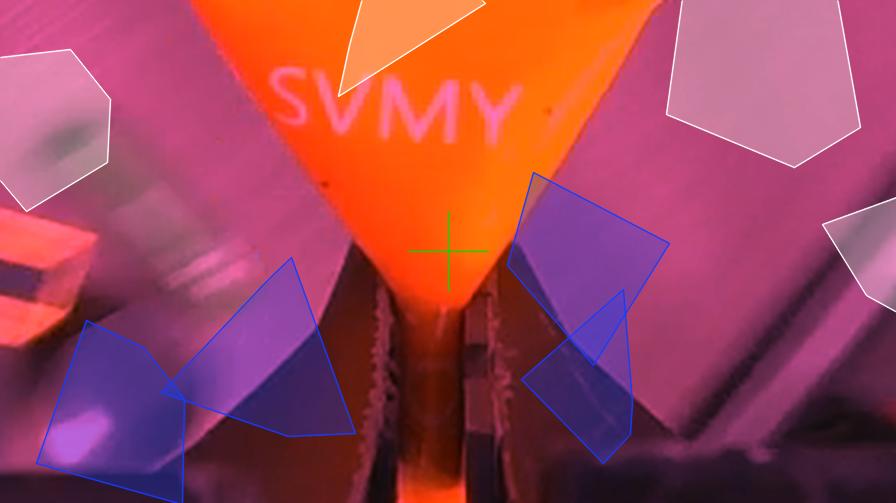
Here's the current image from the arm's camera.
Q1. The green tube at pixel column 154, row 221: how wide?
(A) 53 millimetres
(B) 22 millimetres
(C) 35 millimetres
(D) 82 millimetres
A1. (B) 22 millimetres

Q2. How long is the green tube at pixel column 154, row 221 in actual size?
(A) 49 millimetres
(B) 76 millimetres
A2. (B) 76 millimetres

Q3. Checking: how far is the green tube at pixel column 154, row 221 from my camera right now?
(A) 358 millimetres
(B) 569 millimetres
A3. (A) 358 millimetres

